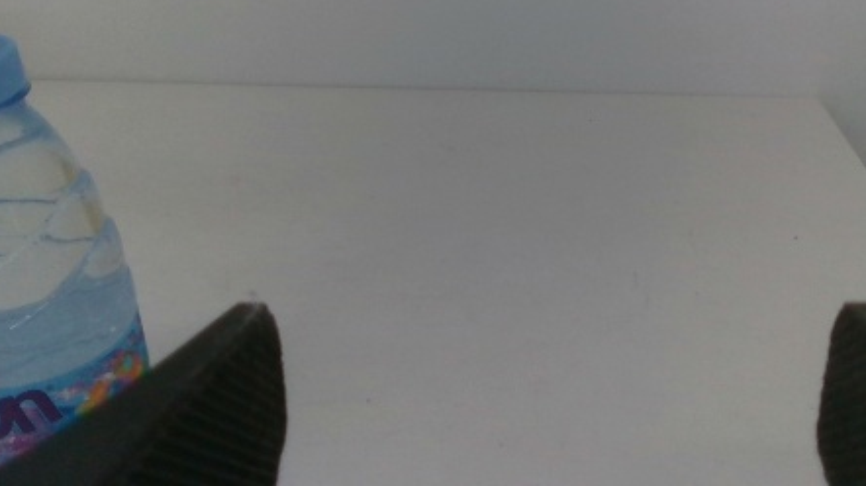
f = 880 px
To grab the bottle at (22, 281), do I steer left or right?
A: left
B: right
A
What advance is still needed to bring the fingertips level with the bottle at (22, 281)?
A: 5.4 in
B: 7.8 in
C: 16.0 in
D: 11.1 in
A
